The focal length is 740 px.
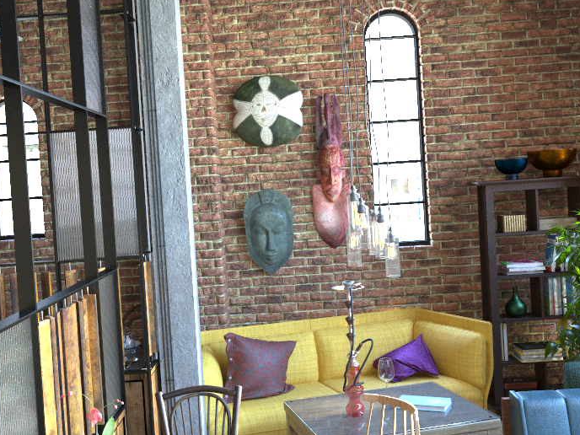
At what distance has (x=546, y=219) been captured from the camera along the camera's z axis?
5.27m

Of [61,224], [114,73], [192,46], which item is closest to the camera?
[61,224]

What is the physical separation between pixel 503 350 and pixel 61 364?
369 cm

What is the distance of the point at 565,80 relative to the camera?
5.52m

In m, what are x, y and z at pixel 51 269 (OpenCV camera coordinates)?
(-1.80, 0.39, 5.54)

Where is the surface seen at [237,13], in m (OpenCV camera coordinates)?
(-0.39, -1.52, 5.46)

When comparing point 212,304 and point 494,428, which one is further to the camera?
point 212,304

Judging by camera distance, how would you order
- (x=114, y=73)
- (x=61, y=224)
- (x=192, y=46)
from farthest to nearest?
(x=114, y=73)
(x=192, y=46)
(x=61, y=224)

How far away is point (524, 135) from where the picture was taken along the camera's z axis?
218 inches

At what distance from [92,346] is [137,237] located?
3.40 feet

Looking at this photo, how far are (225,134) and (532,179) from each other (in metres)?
2.19

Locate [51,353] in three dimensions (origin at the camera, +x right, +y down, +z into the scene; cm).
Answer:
(-75, 43, 230)

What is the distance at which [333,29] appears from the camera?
548 centimetres

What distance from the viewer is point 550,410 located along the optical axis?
303 cm

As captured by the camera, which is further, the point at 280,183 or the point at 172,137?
the point at 280,183

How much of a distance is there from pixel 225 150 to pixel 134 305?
1353 millimetres

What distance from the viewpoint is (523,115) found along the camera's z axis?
18.1 ft

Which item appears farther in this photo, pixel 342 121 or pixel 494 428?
pixel 342 121

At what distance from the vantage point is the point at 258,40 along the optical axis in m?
5.48

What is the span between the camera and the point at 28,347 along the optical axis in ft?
6.91

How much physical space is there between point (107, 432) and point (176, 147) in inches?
76.1

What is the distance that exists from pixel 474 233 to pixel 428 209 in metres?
0.37

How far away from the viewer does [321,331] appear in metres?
5.28
